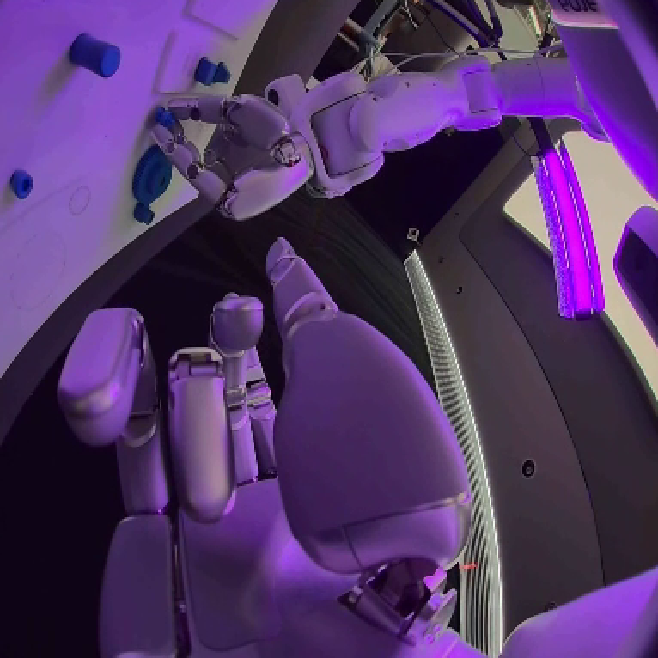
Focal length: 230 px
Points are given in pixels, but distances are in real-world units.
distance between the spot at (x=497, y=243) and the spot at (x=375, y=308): 1.71 m
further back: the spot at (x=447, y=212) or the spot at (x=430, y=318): the spot at (x=447, y=212)
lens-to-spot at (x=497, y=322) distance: 1.88 m
